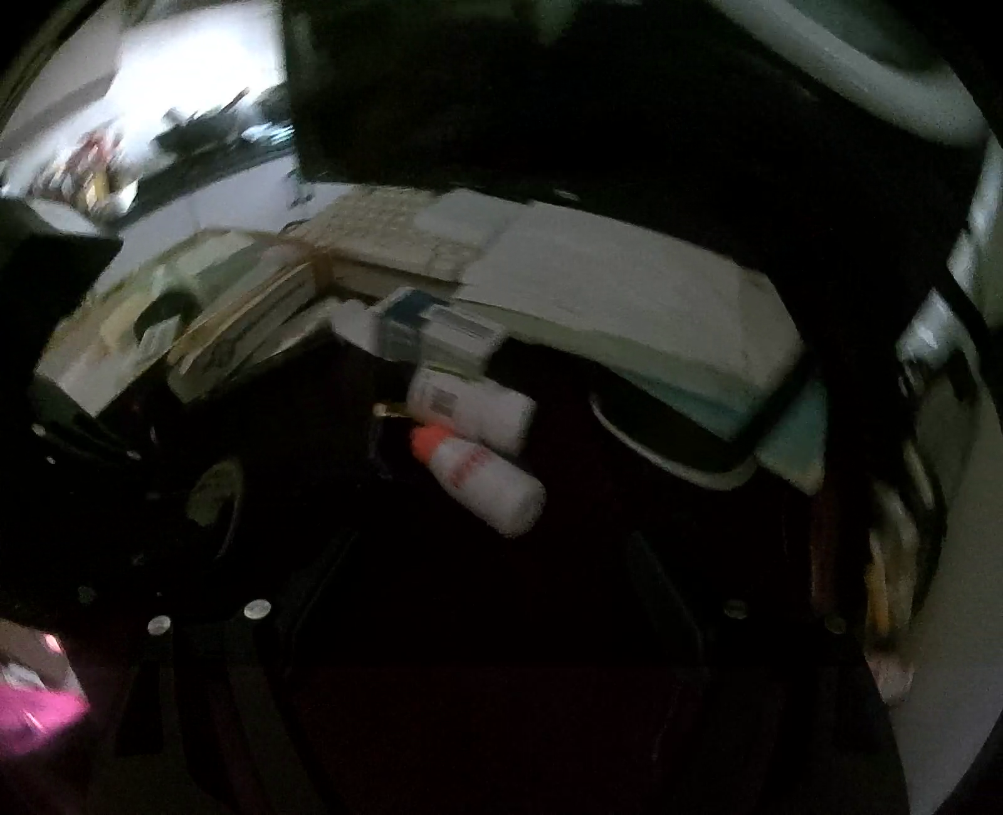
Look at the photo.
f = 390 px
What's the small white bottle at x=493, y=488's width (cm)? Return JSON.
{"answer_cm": 2.5}
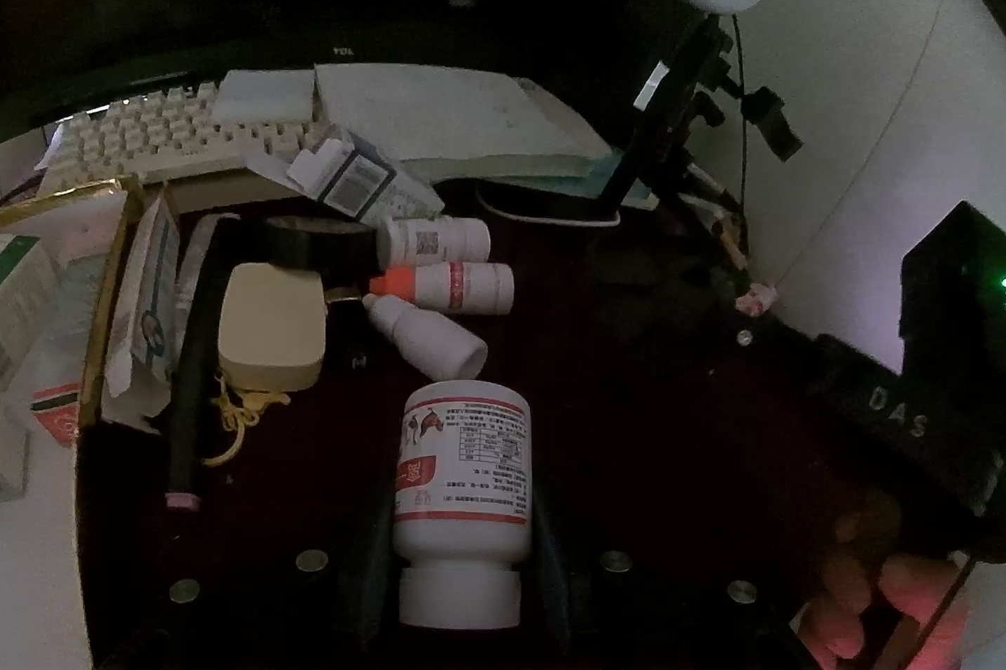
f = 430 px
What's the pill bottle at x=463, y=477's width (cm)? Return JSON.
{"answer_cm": 3.2}
